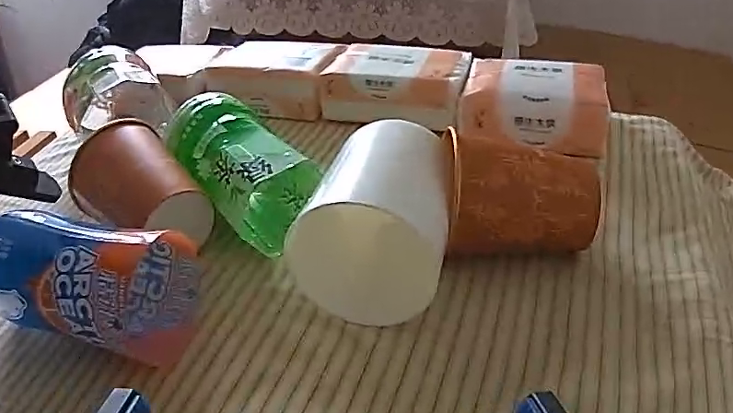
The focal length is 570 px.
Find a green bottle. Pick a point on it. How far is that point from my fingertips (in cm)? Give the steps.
Where the fingertips would meet: pixel (334, 401), depth: about 12.9 cm
Green bottle: pixel (245, 174), depth: about 30.7 cm
Forward = object depth - fingertip depth = 30.7 - 12.9 = 17.8 cm
Right of the fingertips: about -4.7 cm
Down from the fingertips: about -7.5 cm
Straight-line distance = sqrt(forward^2 + right^2 + down^2) = sqrt(17.8^2 + (-4.7)^2 + (-7.5)^2) = 19.9 cm
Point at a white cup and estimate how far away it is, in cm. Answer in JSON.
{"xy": [375, 234], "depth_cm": 25.2}
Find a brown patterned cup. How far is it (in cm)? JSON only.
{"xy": [135, 179], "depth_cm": 31.1}
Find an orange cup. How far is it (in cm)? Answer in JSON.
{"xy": [522, 196], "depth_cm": 28.1}
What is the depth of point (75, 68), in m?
0.429
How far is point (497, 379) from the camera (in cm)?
25.2
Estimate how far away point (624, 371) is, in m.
0.238
